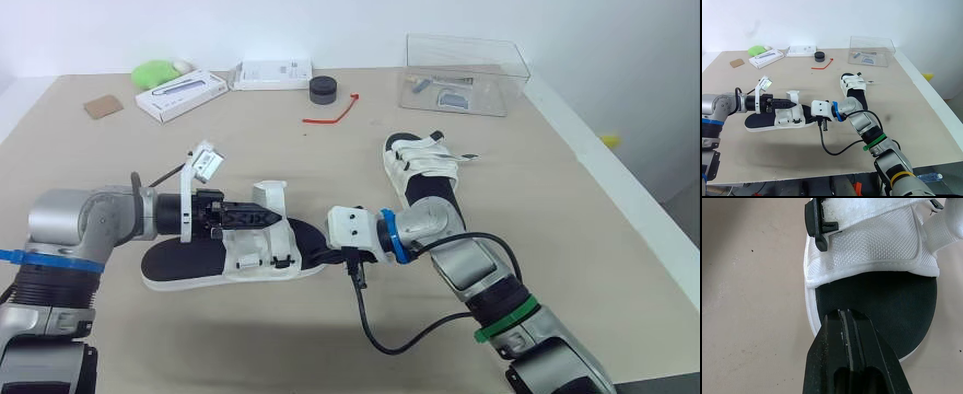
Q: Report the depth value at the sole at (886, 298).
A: 115 millimetres
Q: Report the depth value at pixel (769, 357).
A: 103 millimetres
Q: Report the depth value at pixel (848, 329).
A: 68 millimetres
